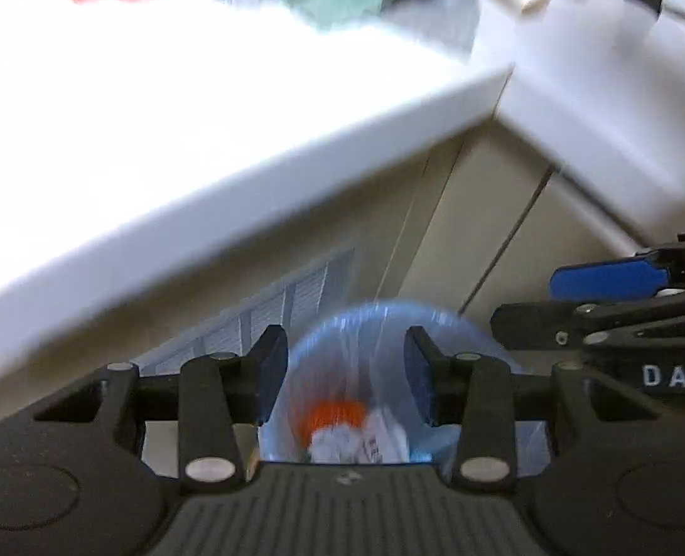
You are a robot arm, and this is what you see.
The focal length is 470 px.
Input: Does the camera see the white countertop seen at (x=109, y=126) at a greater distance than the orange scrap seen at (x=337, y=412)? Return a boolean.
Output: False
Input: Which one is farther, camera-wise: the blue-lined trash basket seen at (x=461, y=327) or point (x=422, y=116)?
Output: blue-lined trash basket seen at (x=461, y=327)
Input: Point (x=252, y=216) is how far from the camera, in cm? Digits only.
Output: 19.2
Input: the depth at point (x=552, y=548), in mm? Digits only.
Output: 47
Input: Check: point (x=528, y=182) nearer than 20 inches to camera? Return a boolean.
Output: True
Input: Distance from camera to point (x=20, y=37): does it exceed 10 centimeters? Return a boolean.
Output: True
